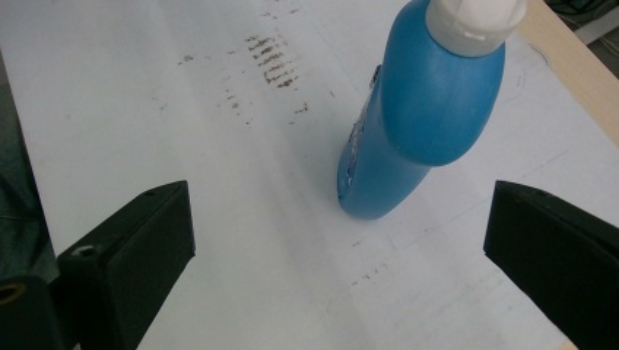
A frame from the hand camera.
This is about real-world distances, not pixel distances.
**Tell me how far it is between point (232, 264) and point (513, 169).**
approx 27.1 cm

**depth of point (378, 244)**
27.0 cm, roughly.

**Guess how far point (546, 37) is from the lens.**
Its depth is about 37.3 cm.

